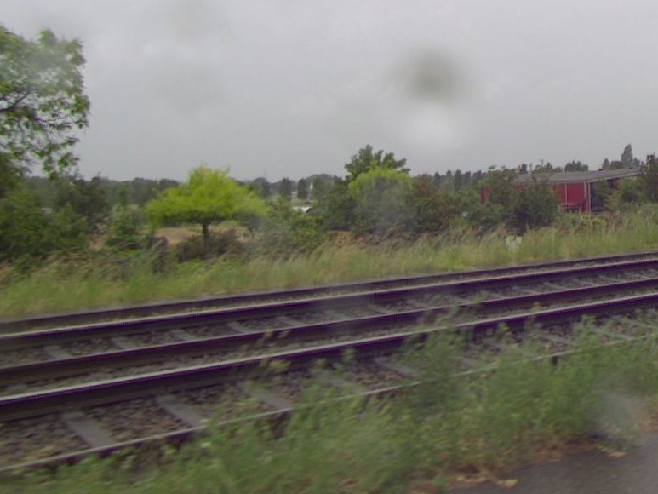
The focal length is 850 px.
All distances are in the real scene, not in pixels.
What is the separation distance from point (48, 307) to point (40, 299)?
185mm

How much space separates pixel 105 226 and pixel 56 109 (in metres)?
3.61

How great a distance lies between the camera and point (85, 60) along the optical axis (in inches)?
997

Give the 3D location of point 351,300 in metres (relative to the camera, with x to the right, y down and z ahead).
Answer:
(0.33, 0.67, 11.41)

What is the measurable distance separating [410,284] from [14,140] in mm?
15350

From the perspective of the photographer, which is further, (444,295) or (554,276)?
(554,276)

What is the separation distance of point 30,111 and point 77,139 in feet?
7.43

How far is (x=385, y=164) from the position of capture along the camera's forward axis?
135ft

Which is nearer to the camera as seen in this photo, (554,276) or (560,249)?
(554,276)

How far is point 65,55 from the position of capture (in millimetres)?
24957

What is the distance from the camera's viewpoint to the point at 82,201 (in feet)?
84.1

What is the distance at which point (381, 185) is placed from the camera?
1482 inches

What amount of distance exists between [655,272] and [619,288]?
245cm

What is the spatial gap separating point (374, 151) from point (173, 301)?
30.3 meters

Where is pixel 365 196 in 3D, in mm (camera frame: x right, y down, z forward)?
(1785, -2287, 39548)

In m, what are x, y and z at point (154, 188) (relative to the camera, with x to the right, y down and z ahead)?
(-4.48, -1.53, 23.38)

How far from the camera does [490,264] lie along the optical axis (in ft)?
49.2

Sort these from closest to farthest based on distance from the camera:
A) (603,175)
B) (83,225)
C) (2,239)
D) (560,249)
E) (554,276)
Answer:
(554,276) → (560,249) → (2,239) → (83,225) → (603,175)

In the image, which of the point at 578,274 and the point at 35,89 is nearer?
the point at 578,274

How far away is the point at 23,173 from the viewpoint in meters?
23.4

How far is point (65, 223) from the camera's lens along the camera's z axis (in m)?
22.0

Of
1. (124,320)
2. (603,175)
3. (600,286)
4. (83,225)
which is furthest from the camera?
(603,175)

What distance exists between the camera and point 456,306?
10391 mm
